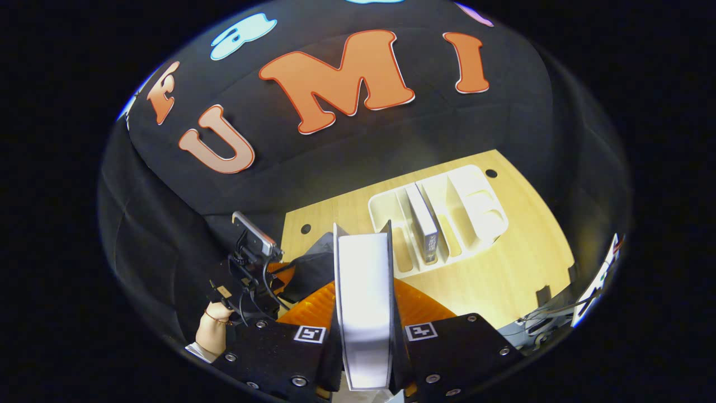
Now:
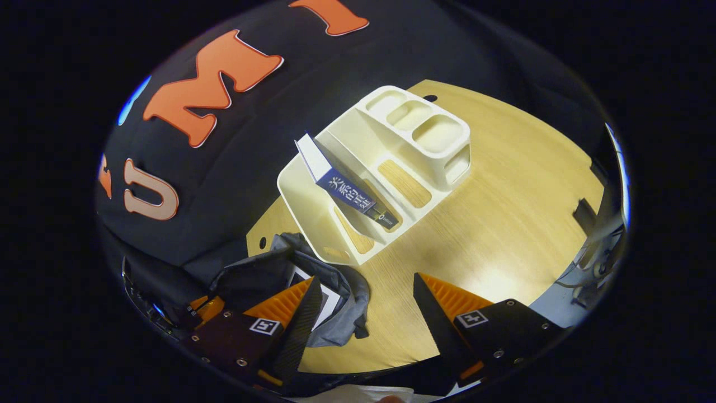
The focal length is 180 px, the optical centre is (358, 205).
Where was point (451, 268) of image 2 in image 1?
[452, 299]
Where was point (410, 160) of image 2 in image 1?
[459, 223]
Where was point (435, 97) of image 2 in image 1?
[495, 174]
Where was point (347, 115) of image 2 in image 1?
[440, 176]
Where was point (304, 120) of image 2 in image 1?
[397, 153]
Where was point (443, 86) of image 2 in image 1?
[505, 163]
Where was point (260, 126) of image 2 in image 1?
[364, 143]
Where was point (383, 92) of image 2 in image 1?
[471, 170]
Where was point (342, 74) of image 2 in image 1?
[445, 129]
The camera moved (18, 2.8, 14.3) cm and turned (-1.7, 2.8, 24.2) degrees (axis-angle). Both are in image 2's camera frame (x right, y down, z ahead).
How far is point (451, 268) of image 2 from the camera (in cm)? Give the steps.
Same point in image 1: (452, 299)
Lens distortion: too large to triangulate
Depth ~ 28.6 cm
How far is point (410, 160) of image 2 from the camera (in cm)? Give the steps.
Same point in image 1: (459, 223)
Lens distortion: too large to triangulate
Depth ~ 34.6 cm
